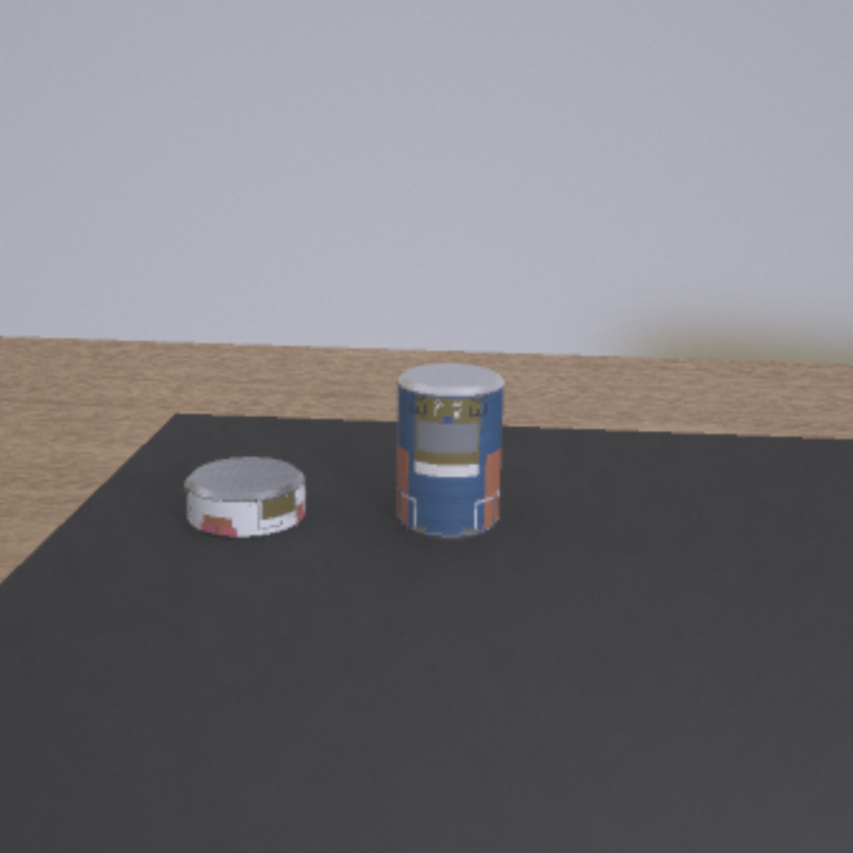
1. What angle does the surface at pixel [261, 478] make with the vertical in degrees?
89
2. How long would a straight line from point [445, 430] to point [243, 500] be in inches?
5.8
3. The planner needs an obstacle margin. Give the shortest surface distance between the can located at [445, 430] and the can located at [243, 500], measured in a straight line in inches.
2.7
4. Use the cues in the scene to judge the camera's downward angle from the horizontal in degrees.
17
